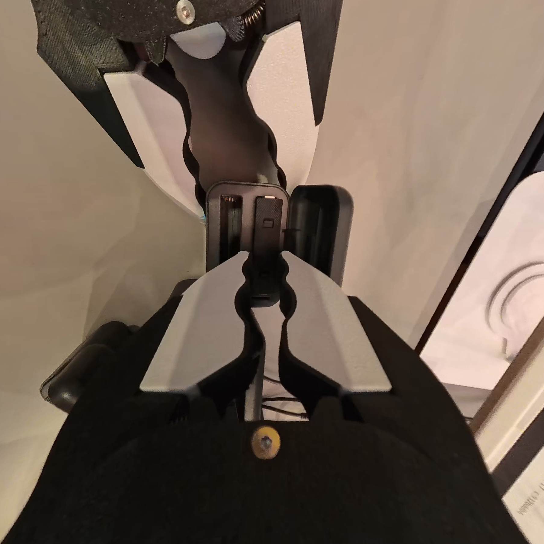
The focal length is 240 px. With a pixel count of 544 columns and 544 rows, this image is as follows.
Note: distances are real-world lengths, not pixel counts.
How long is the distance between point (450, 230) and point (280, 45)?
8.34 inches

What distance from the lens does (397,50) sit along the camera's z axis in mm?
171

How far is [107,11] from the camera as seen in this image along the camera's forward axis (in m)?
0.075

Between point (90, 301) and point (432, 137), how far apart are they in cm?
30.4

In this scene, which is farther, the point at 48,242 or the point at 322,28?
the point at 48,242

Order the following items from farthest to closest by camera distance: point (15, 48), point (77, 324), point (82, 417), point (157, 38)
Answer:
point (77, 324) → point (15, 48) → point (157, 38) → point (82, 417)

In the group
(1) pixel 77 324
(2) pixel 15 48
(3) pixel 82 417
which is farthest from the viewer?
(1) pixel 77 324

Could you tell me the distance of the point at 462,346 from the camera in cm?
27.1

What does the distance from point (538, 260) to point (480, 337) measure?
0.302ft

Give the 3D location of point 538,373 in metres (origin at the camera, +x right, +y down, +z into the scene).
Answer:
(0.149, 0.057, 0.142)

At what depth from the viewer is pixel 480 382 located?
0.295 m

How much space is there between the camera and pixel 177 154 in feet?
0.393

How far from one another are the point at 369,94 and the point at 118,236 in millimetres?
213

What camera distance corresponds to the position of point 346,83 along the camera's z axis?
173 millimetres

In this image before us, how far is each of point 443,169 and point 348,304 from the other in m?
0.186

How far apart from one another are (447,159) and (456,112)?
0.033 m

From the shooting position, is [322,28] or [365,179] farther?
[365,179]

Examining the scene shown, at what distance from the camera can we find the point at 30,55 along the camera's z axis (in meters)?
0.142

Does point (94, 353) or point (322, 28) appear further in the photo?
point (94, 353)

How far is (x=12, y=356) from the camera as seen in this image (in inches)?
7.94

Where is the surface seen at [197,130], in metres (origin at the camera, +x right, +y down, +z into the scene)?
(-0.052, -0.098, 0.169)

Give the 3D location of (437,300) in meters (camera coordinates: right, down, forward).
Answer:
(0.165, 0.028, 0.250)

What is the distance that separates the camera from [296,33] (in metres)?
0.091
